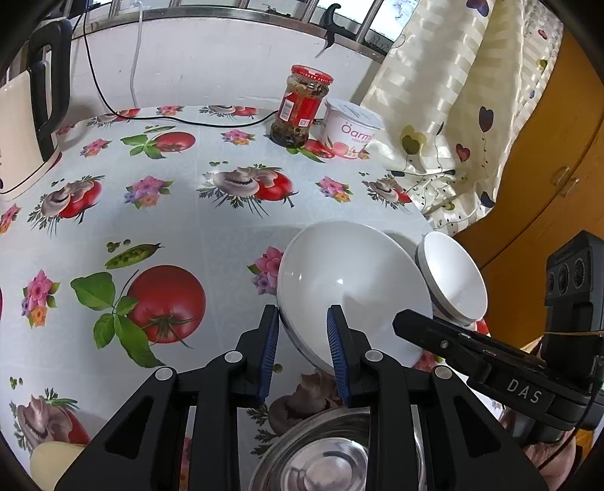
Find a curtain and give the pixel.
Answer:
(453, 113)

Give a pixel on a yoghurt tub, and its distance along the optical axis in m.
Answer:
(351, 128), 0.345 m

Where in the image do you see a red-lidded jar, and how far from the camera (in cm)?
(302, 106), 29.5 cm

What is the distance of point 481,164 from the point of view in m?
0.424

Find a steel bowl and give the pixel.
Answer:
(321, 461)

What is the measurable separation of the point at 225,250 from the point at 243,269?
25mm

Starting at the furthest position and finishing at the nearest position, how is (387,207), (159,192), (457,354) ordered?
(387,207) → (159,192) → (457,354)

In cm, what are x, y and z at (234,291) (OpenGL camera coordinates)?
(-5.4, -3.1, -18.5)

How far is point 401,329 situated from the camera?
5.21 inches

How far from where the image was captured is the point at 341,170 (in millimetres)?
363

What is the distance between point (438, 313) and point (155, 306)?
9.64 inches

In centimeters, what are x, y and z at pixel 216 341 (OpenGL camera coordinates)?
(-6.2, -6.5, -15.6)

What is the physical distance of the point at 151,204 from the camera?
204mm

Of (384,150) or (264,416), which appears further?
(384,150)

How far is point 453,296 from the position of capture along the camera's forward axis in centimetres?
24.3

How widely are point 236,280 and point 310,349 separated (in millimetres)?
102

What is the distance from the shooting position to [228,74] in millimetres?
365

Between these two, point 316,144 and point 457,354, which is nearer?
point 457,354

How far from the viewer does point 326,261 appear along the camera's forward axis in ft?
0.523

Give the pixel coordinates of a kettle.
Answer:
(23, 125)

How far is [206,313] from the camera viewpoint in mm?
165
